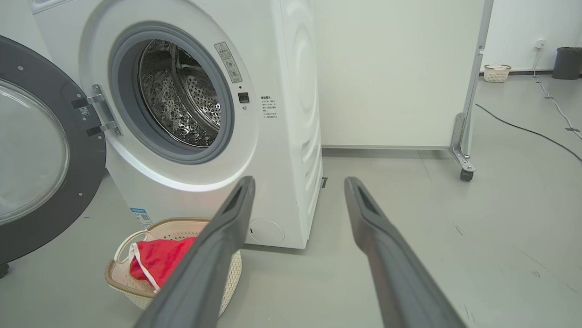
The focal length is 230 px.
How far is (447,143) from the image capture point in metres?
1.007

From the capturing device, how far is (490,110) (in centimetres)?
153.1

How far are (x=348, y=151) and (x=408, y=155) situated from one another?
0.294m

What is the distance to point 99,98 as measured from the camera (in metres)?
0.552

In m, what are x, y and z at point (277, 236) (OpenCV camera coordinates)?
(-0.037, 0.206, 0.654)

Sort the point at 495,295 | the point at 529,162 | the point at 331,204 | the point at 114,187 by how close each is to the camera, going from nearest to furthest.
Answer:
the point at 495,295, the point at 331,204, the point at 529,162, the point at 114,187

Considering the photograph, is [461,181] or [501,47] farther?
[501,47]

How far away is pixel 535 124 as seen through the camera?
4.216 ft

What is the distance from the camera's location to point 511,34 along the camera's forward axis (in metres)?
2.207

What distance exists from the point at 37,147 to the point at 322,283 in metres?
0.717

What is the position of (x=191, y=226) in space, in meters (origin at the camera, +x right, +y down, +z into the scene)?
(-0.285, 0.181, 0.658)

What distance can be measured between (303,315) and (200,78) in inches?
31.08

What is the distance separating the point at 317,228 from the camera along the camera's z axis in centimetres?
76.8

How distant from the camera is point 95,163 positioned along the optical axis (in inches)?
21.88

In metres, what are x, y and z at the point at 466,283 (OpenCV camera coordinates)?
(0.430, 0.293, 0.547)

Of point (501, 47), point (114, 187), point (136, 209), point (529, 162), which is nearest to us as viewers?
point (136, 209)

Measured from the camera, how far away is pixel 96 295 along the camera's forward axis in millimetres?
624

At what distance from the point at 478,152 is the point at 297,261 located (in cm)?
104.6

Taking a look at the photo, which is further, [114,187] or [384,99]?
[114,187]

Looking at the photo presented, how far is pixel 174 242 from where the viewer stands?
0.614 meters

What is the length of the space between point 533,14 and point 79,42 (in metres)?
3.472

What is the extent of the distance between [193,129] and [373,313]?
2.362 ft

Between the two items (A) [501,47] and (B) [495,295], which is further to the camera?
(A) [501,47]
